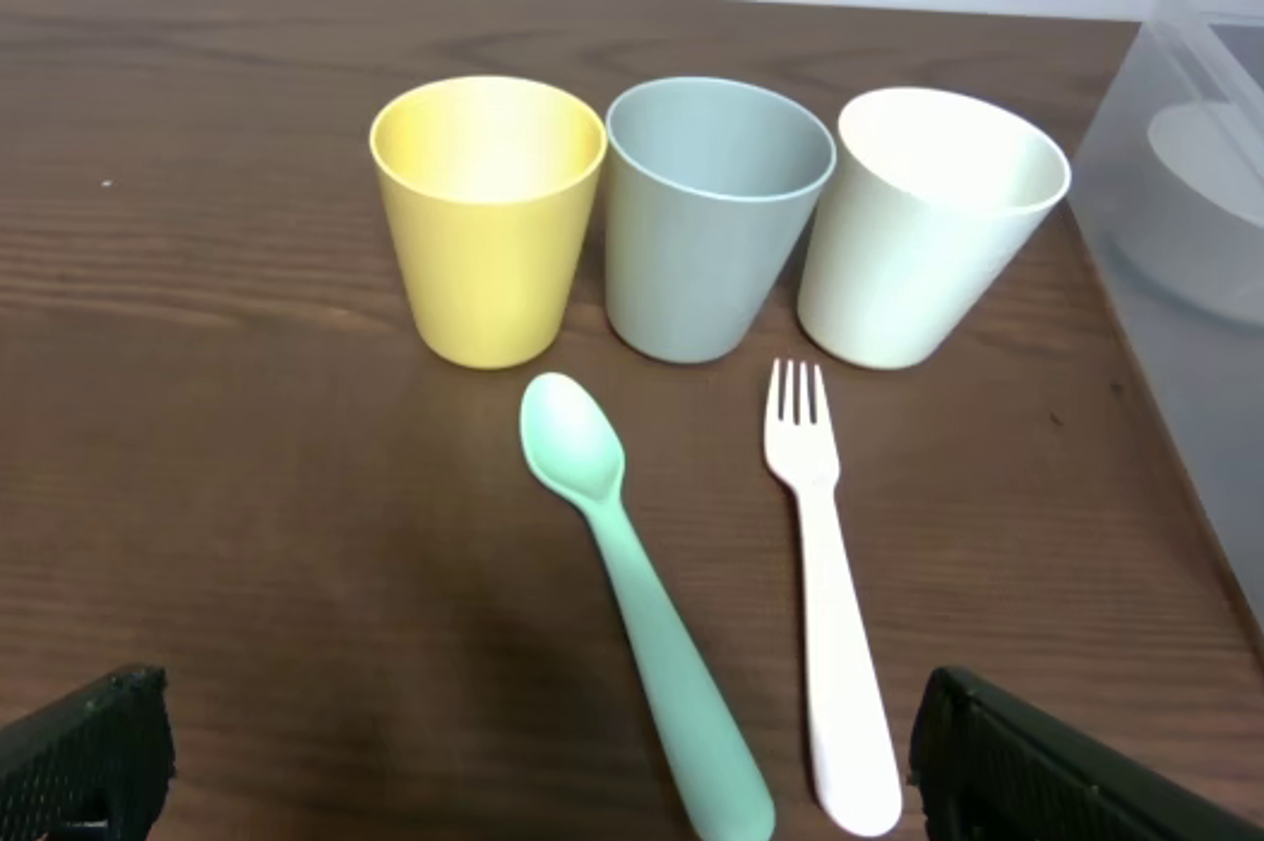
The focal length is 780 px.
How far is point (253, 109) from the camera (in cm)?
41.4
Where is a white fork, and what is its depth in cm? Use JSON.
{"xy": [854, 770], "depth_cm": 20.2}
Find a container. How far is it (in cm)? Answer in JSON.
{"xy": [1185, 157], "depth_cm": 28.1}
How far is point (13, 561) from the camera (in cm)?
23.6
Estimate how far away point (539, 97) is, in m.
0.271
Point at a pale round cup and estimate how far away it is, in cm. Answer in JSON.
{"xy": [940, 212], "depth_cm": 24.1}
